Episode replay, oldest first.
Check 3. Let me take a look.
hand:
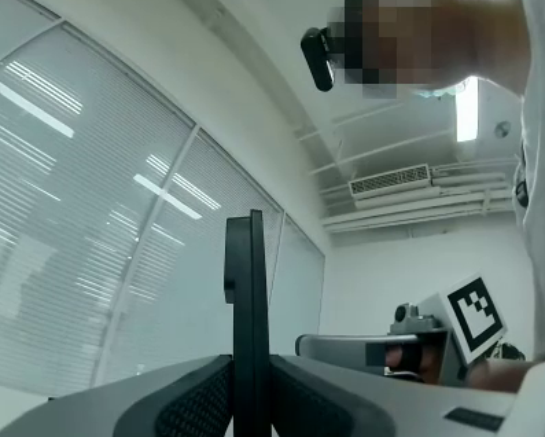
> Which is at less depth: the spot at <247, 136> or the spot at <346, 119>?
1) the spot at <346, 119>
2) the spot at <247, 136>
2
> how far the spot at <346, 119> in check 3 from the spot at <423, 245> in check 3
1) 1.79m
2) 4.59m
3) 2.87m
1
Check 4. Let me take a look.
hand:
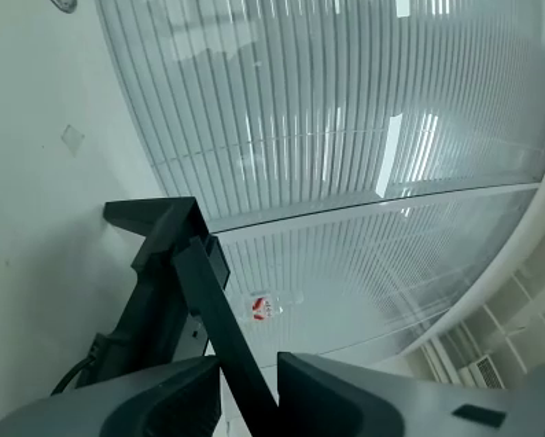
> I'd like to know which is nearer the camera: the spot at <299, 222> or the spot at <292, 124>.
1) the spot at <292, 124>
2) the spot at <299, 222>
1
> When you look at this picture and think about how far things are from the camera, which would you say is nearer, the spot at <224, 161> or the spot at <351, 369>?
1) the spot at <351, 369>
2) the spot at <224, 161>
1
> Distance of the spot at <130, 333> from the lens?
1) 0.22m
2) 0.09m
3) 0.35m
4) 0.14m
2
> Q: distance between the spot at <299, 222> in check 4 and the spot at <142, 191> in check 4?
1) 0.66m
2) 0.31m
2
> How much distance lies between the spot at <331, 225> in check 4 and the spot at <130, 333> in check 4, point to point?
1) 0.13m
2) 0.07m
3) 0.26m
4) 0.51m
4
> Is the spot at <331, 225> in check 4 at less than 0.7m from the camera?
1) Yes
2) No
1
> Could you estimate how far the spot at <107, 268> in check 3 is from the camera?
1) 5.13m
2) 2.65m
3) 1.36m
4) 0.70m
4
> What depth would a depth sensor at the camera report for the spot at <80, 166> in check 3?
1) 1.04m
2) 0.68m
2
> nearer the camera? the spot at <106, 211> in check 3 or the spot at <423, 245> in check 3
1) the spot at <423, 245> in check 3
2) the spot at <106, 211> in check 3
2
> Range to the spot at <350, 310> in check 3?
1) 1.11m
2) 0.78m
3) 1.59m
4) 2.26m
4
